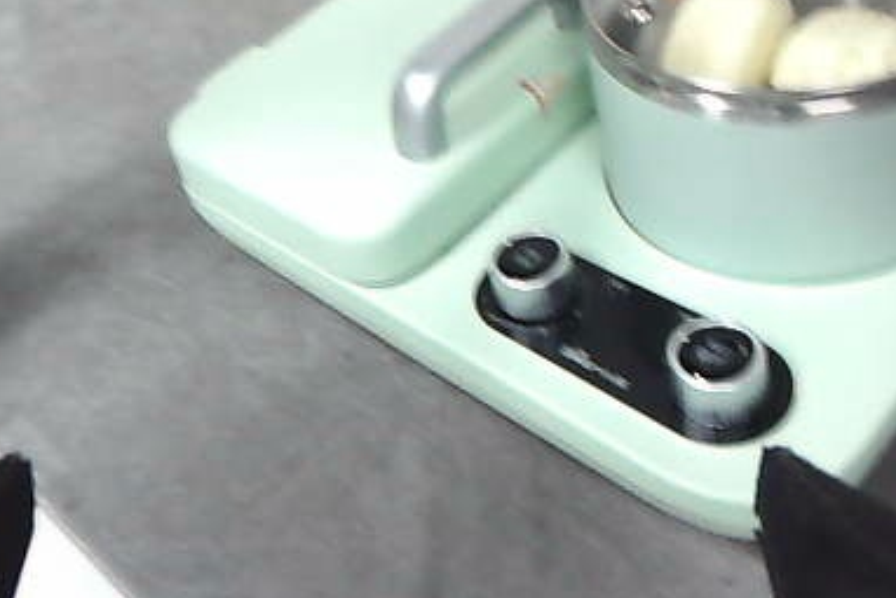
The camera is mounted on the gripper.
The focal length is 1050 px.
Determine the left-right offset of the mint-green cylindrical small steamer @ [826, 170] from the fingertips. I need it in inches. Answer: right by 6 inches
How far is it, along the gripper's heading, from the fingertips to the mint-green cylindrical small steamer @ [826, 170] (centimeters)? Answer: 25 centimeters
